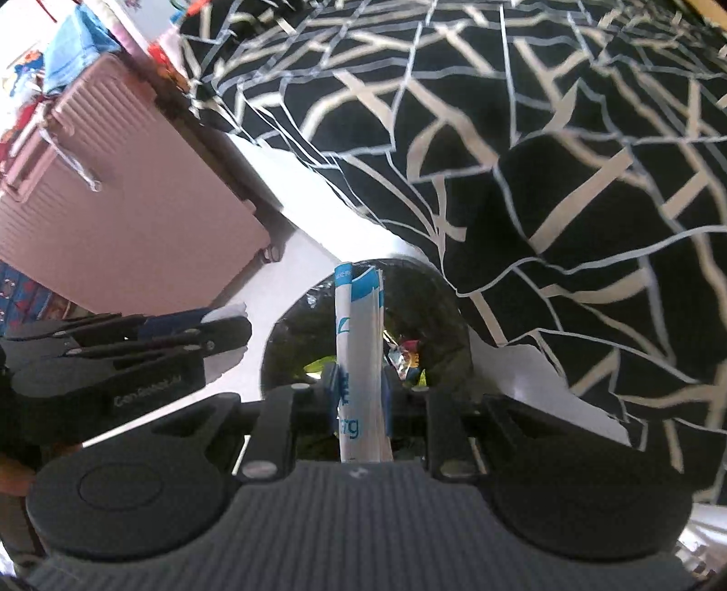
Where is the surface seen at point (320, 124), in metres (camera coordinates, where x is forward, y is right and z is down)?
(0.232, -0.032, -0.129)

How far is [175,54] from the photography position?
312 millimetres

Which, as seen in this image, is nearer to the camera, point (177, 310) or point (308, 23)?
point (308, 23)

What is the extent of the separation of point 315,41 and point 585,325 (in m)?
0.35

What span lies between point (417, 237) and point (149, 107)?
63.3cm

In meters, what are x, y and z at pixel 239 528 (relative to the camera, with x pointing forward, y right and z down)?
(0.041, -0.019, 0.036)

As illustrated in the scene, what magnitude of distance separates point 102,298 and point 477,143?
2.976 feet

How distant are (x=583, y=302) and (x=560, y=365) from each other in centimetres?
10.1

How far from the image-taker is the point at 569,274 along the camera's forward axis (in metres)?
0.15

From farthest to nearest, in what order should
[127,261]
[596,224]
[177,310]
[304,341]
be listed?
[177,310] > [127,261] > [304,341] > [596,224]

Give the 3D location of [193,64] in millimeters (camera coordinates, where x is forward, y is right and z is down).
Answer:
(331, -225, -306)

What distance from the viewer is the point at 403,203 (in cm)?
24.8

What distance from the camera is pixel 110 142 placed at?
49.5 cm

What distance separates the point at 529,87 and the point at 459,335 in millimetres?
286

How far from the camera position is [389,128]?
190mm

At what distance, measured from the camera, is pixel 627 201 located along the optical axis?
12.4cm

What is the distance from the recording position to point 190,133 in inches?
26.54

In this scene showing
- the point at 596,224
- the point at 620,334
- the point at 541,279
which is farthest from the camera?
the point at 541,279

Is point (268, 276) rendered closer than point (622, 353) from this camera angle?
No

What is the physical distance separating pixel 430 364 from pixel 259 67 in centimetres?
48.8

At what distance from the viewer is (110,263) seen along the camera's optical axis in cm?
65.5

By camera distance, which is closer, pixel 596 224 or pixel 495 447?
pixel 495 447

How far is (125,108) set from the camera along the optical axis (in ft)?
1.55
